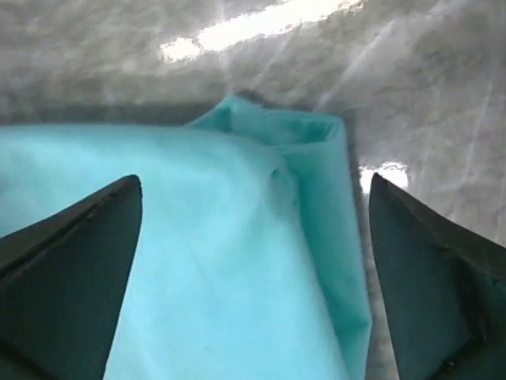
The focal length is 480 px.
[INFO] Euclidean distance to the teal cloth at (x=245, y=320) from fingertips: 0.104 metres
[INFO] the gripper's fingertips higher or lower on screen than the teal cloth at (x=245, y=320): higher
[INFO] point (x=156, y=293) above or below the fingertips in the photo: below
